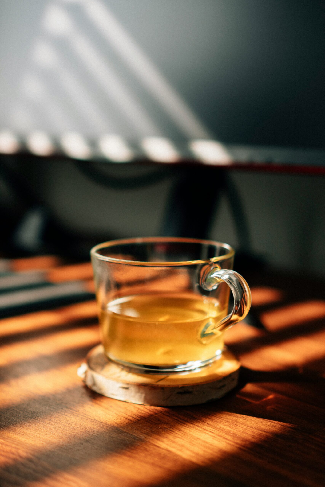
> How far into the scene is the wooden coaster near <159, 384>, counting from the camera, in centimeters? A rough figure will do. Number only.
40
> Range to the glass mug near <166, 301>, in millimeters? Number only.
452
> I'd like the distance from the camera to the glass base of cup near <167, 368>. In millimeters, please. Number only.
412
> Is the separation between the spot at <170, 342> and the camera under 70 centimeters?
Yes.
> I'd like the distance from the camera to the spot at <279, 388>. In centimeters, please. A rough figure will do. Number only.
43
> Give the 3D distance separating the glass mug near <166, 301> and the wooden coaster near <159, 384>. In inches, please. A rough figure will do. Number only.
3
